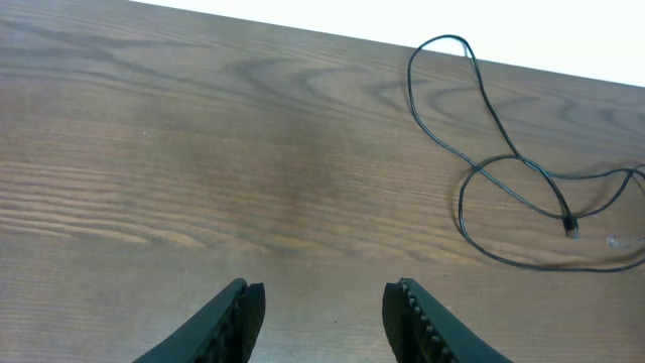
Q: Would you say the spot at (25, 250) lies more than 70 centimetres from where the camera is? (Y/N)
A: N
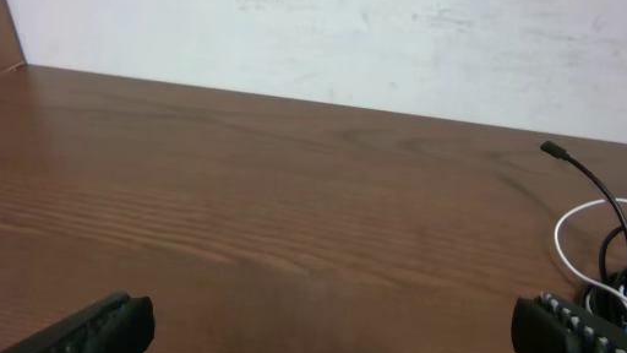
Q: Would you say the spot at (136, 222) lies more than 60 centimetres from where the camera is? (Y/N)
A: N
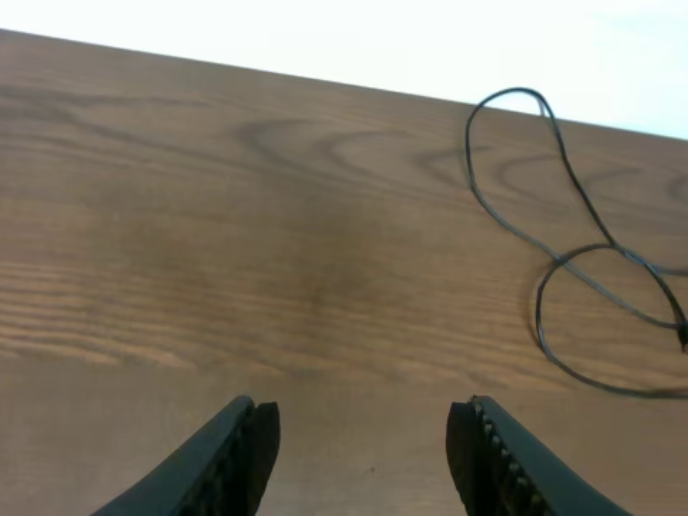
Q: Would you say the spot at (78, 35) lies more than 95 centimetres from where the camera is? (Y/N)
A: N
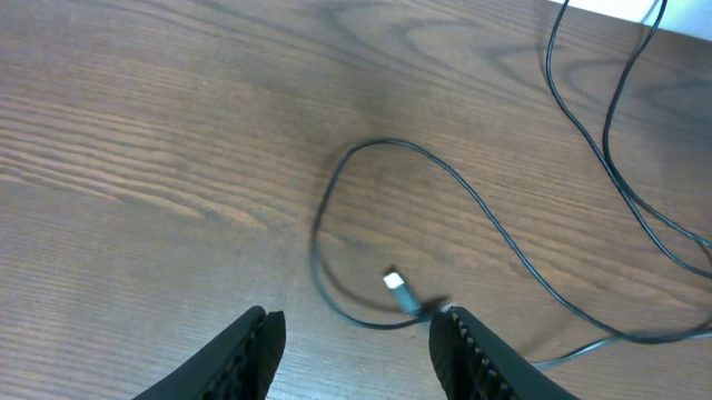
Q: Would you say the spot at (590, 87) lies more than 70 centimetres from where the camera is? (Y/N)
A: N
